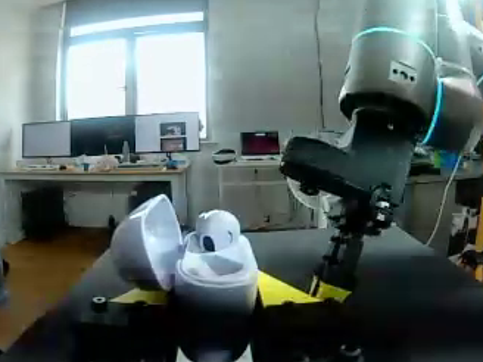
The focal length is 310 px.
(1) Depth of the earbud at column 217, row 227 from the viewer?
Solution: 4.3 in
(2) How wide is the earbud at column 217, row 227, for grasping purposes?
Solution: 0.6 in
